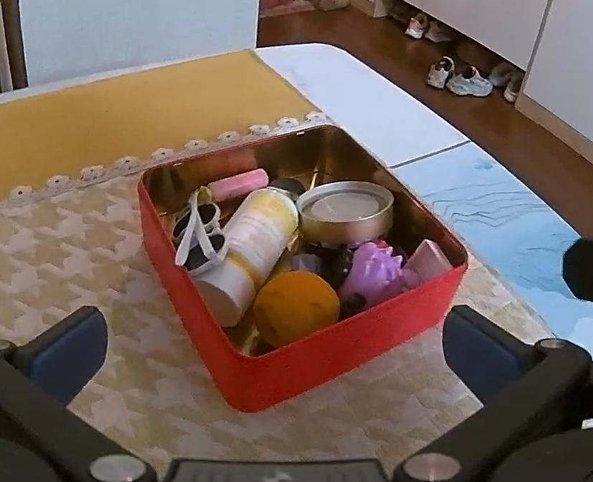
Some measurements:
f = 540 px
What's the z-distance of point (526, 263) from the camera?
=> approximately 45.5 cm
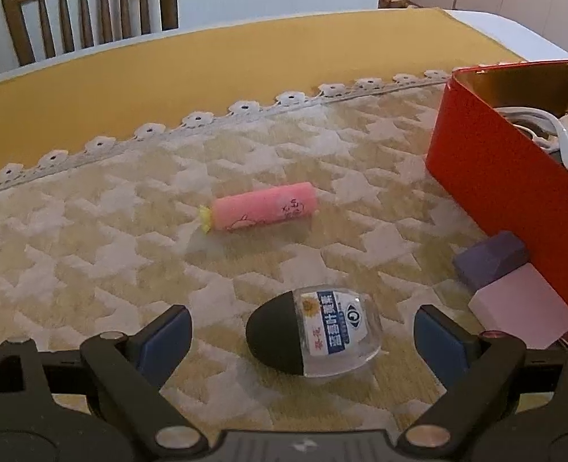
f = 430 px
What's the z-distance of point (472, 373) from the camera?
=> approximately 8.0 cm
